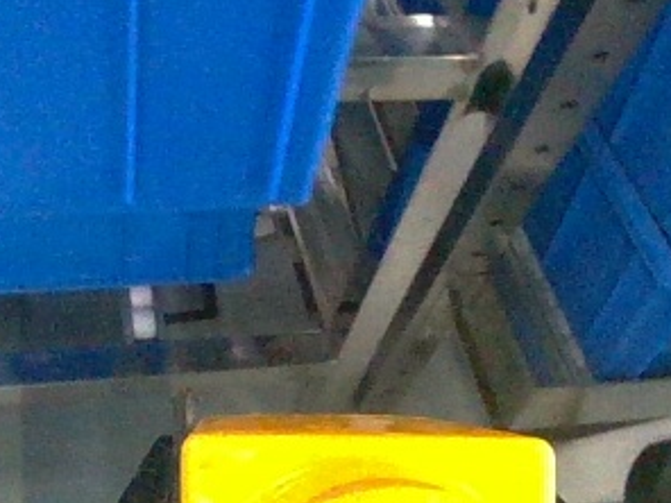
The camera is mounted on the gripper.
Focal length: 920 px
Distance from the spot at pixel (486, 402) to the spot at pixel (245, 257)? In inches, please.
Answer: 10.7 in
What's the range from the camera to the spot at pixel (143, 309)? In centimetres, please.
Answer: 88.4 cm
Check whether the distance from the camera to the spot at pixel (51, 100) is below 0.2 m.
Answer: no
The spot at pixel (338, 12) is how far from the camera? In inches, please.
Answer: 13.9 in
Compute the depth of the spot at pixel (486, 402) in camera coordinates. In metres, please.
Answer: 0.899 m
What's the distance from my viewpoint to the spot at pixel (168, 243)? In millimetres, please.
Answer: 873 mm
